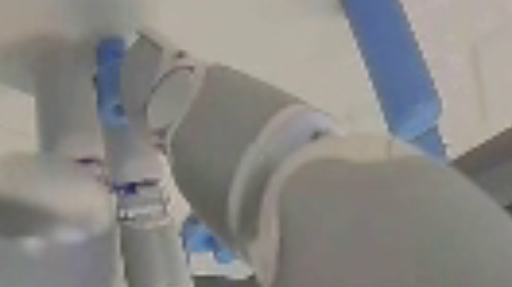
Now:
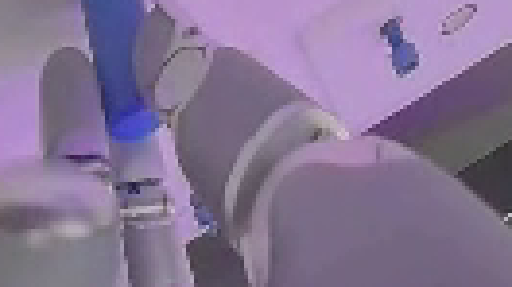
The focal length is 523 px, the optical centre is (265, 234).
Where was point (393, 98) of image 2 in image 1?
out of view
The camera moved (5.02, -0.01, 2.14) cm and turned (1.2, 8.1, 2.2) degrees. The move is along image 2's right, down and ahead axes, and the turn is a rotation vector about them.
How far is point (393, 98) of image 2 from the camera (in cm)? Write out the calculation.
In image 1: out of view, so can't triangulate
Depth by eye ~ 33.9 cm
